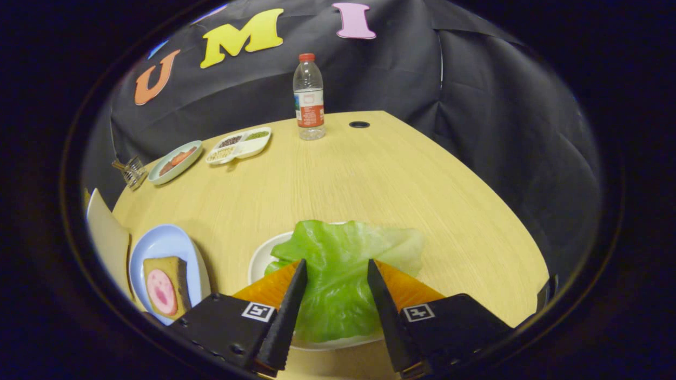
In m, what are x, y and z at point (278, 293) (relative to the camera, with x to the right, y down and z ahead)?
(-0.039, 0.075, 0.087)

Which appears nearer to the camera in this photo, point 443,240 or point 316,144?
point 443,240

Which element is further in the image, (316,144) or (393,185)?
(316,144)

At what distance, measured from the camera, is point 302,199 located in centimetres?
23.8

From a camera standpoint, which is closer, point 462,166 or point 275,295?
point 275,295

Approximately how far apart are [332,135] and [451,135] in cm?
63.8

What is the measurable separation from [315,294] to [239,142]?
418mm

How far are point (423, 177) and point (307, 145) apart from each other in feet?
0.816

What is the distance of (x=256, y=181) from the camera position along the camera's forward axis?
274mm

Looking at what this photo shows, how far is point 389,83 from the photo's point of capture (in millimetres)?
623

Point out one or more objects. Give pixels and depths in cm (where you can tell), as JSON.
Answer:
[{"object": "pale blue plate", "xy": [156, 242]}, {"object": "large green lettuce leaf", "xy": [345, 248]}, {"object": "white tray", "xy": [258, 261], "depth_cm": 15.4}, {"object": "wooden table", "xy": [372, 183], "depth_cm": 25.7}, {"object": "clear water bottle", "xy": [309, 97]}, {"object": "metal rack", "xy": [131, 170]}]

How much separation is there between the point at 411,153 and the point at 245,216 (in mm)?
322

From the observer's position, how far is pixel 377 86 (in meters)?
0.636

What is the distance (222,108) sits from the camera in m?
0.519

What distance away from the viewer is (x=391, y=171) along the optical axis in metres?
0.279

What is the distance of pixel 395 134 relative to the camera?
15.67 inches

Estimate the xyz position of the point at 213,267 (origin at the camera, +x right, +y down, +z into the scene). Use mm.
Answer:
(-153, 106, 148)

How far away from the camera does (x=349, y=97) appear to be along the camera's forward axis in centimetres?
65.4
